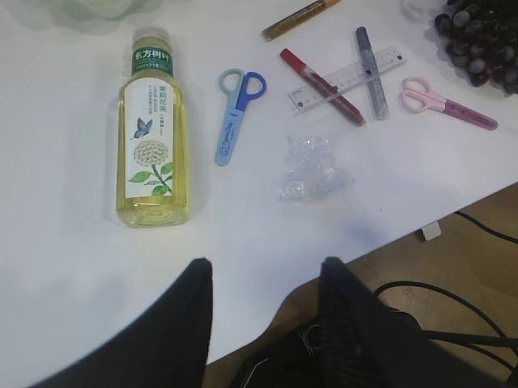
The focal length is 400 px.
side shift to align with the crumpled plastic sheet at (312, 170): 5.2 cm to the right
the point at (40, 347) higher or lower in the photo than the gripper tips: lower
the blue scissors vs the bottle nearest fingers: the bottle
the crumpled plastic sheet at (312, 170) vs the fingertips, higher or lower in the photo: higher
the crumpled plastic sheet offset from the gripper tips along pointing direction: 30.2 cm
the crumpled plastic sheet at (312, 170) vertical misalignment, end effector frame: 6.9 cm down
